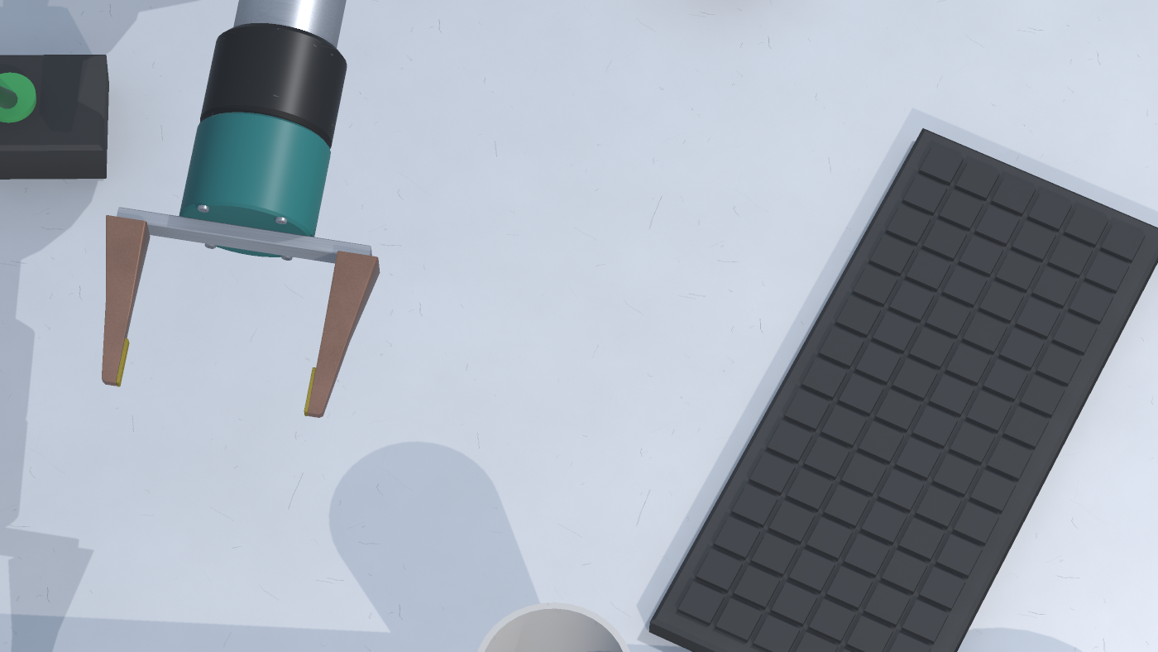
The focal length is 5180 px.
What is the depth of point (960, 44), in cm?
254.0
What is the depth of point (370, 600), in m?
2.377
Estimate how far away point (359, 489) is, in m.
2.406
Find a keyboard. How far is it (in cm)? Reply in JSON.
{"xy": [915, 416], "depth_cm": 241.7}
